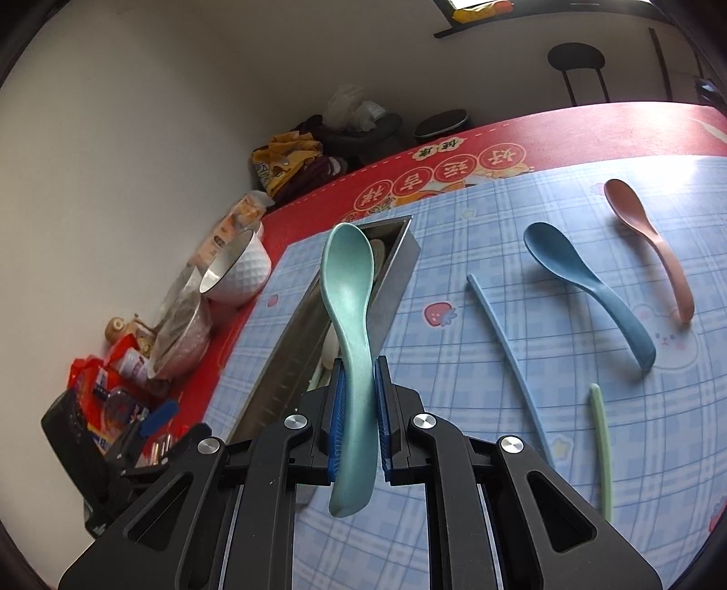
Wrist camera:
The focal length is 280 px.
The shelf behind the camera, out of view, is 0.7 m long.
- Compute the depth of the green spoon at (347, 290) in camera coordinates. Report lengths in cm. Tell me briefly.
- 14.0 centimetres.
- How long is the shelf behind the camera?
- The shelf behind the camera is 0.7 m long.
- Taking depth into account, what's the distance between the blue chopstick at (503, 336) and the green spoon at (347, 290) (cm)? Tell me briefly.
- Close to 11.6 centimetres.
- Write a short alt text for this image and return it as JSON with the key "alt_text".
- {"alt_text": "Gripper holding a mint-green spoon over a table with colorful utensils and a metal box"}
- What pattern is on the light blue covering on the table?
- It has a blue and white plaid pattern with small cartoon-like pictures.
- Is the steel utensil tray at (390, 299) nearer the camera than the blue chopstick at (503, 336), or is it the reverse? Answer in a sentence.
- The blue chopstick is closest.
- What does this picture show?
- A black gripper holds a mint-green spoon above a table with a metal box, two more spoons and two thin sticks on a checked cloth.
